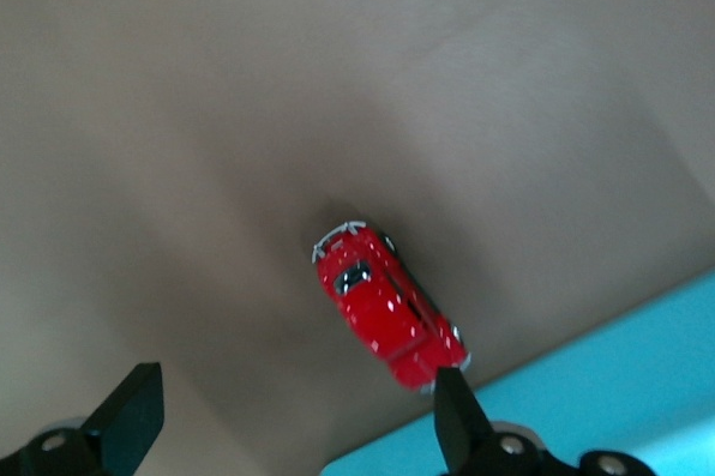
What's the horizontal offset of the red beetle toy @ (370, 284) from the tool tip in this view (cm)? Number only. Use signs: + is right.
3.1
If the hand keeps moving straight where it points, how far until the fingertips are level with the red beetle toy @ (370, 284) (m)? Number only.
0.090
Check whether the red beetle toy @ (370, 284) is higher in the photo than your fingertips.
yes
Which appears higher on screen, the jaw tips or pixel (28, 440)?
the jaw tips
